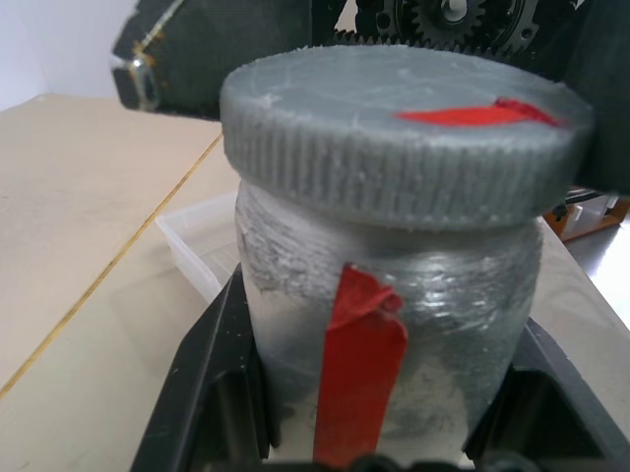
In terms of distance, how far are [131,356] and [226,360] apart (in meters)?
0.223

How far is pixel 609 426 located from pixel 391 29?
0.102 meters

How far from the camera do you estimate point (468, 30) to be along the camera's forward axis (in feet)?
0.332

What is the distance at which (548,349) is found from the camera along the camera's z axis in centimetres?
6.5

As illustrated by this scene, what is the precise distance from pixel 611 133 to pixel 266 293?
0.055 metres

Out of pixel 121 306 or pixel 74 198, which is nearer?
pixel 121 306

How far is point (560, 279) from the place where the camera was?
31.5 centimetres

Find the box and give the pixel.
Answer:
(202,241)

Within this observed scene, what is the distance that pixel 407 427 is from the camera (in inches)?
2.33

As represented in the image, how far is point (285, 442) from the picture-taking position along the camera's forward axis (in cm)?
6.7

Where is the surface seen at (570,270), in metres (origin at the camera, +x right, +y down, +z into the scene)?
(0.214, 0.027, 0.322)

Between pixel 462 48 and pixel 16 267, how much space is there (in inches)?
14.44

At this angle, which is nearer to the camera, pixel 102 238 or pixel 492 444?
pixel 492 444

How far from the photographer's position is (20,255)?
330 mm

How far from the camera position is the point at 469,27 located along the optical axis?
0.330ft

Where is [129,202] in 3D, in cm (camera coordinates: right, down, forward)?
(-19.7, -3.9, 40.4)

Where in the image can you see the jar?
(394, 296)

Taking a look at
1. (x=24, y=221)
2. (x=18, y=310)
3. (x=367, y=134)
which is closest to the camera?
(x=367, y=134)

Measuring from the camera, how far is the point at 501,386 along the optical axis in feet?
0.205
